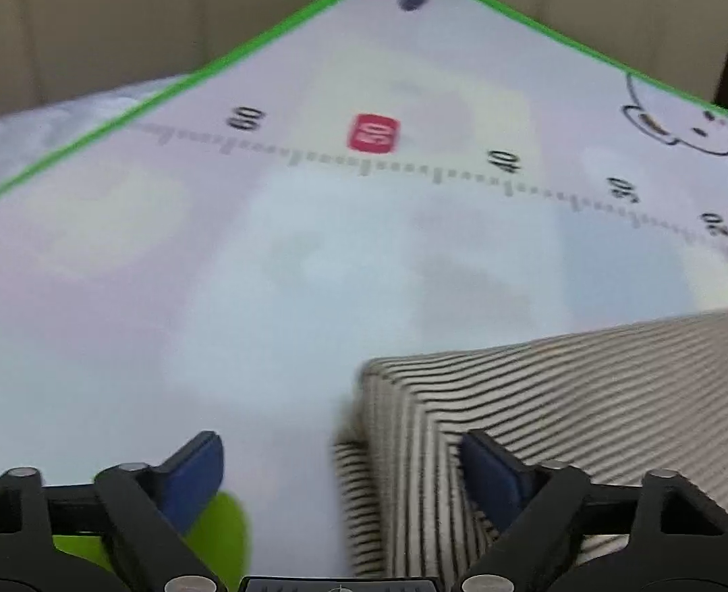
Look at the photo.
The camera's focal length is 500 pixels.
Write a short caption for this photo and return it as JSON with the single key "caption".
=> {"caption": "A gripper over a striped cloth on a pastel mat printed with a numbered scale"}
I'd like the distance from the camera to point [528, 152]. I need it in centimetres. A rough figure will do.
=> 38 cm
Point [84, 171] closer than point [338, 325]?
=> no
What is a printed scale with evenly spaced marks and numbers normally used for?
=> It is normally used for measuring length or height.
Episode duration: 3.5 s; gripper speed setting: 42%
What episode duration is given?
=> The episode duration given is 3.5 s.
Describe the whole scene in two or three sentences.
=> A pale, pastel-patterned mat with a green edge fills most of the view, and a numbered scale is printed across it. A folded cloth with thin dark stripes lies at the lower right. Two dark gripper fingers with blue pads reach in from the bottom of the picture.
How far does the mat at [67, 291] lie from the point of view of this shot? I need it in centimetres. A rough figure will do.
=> 24 cm
